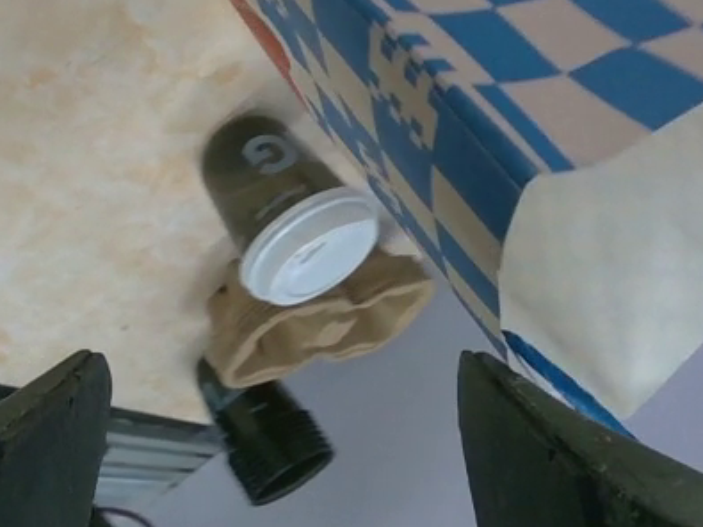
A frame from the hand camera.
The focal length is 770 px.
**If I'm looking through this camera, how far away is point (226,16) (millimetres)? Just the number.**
407

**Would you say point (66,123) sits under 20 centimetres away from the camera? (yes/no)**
no

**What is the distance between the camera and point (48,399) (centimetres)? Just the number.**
10.7

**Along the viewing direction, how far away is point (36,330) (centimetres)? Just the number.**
52.2

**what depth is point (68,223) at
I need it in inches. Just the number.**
18.0

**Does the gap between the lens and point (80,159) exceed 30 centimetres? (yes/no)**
yes

